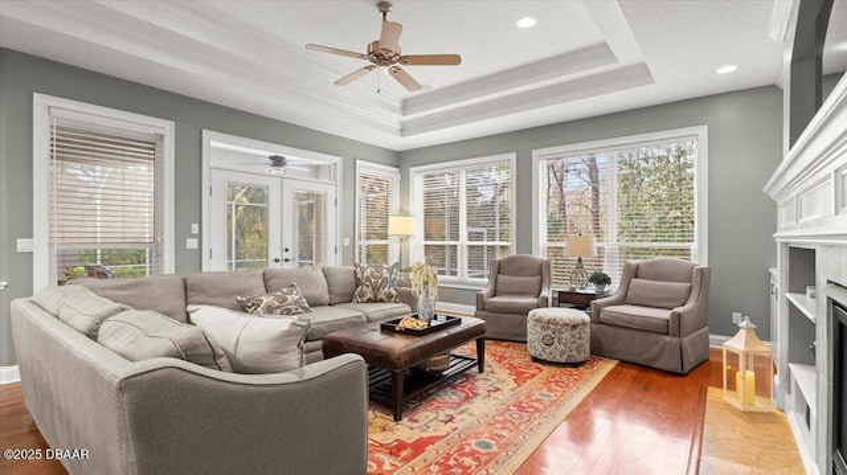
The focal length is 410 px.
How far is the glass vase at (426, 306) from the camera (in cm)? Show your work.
Endpoints: (428, 293), (426, 322)
True span ~ 23.5 cm
Span in pixels = sqrt((428 - 426)**2 + (322 - 293)**2) = 29 px
Distance = focal length * true span / span in pixels = 410 * 23.5 / 29 = 332.2 cm
